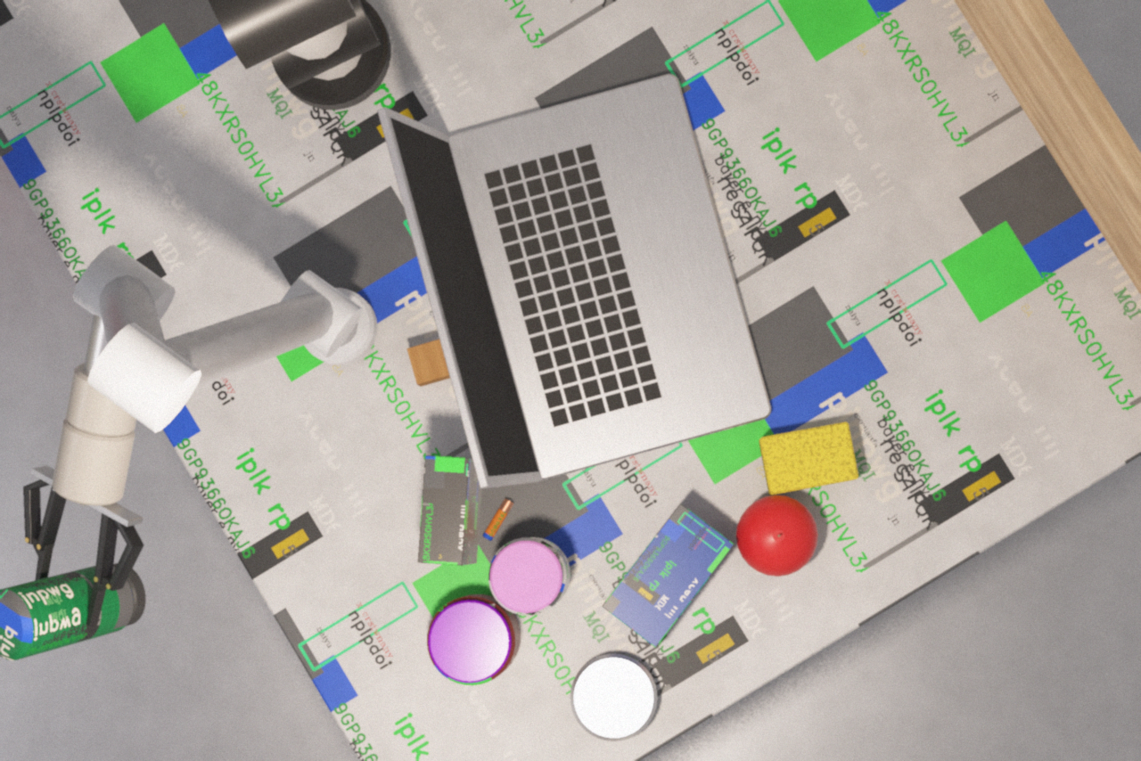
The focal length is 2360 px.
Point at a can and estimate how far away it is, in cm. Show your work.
Pixel: (613, 697)
Edge pixels: (582, 728), (644, 666)
Size in pixels = √((644 − 582)² + (728 − 666)²) = 88 px
Actual size ≈ 8.5 cm
Distance from the camera = focal length × actual size / size in pixels = 2360 × 8.5 / 88 = 228.0 cm
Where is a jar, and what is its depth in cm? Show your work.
Pixel: (472, 640)
Edge pixels: (437, 611), (507, 667)
Size in pixels = √((507 − 437)² + (667 − 611)²) = 90 px
Actual size ≈ 8.4 cm
Distance from the camera = focal length × actual size / size in pixels = 2360 × 8.4 / 90 = 220.3 cm
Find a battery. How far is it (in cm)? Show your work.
Pixel: (497, 519)
Edge pixels: (487, 537), (509, 500)
Size in pixels = √((509 − 487)² + (537 − 500)²) = 43 px
Actual size ≈ 4.3 cm
Distance from the camera = focal length × actual size / size in pixels = 2360 × 4.3 / 43 = 236.0 cm
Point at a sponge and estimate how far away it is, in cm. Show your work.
Pixel: (808, 458)
Edge pixels: (763, 466), (853, 450)
Size in pixels = √((853 − 763)² + (466 − 450)²) = 91 px
Actual size ≈ 8.9 cm
Distance from the camera = focal length × actual size / size in pixels = 2360 × 8.9 / 91 = 230.8 cm
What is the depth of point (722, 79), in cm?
237.1
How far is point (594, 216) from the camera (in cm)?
235.5
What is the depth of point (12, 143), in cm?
239.6
